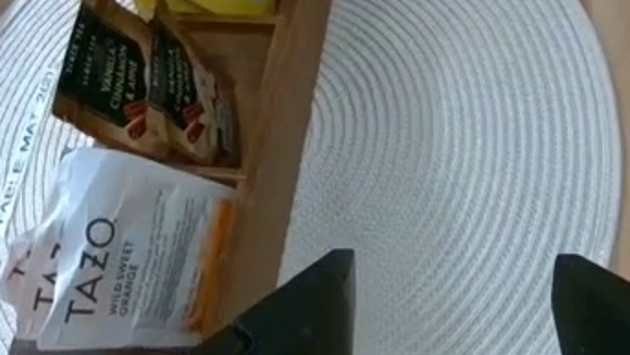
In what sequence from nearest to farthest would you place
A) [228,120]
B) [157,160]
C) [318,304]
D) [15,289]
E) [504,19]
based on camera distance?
[318,304] → [15,289] → [157,160] → [228,120] → [504,19]

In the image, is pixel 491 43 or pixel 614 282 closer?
pixel 614 282

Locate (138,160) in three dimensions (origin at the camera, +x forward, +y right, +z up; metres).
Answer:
(0.232, -0.063, 0.006)

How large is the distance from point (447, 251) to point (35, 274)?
16.4cm

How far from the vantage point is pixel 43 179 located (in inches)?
13.40

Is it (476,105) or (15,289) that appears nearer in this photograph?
(15,289)

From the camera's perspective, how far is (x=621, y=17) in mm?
297

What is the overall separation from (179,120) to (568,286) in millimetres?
194

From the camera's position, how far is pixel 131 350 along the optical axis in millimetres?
228

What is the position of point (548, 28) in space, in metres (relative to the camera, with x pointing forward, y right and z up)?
(0.303, 0.125, 0.080)

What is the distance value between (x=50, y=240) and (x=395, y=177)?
5.91 inches

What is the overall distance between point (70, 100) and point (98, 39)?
3.1 centimetres

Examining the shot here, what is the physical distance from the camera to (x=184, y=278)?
0.242 metres

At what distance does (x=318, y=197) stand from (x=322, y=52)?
0.280 feet

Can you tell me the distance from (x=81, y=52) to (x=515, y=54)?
0.670 feet

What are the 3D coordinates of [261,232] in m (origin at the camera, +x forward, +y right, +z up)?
(0.270, -0.022, -0.024)

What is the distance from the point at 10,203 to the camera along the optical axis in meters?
0.339

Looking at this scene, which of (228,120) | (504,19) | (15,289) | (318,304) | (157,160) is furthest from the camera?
(504,19)

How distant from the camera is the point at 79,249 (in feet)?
0.689

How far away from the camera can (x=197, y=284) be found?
0.246 m

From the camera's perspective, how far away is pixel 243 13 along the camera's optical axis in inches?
12.01

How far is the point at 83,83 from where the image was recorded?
25.7 centimetres

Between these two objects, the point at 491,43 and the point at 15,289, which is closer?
the point at 15,289
